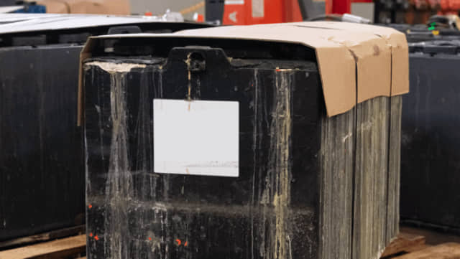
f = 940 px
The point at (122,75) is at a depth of 7.3 feet.
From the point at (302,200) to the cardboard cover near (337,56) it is 1.1 feet.
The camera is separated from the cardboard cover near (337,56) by 7.2 feet.
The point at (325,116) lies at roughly 7.1 feet from the camera.
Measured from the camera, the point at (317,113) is 7.0 feet away.
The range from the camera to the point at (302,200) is 7.1 feet.
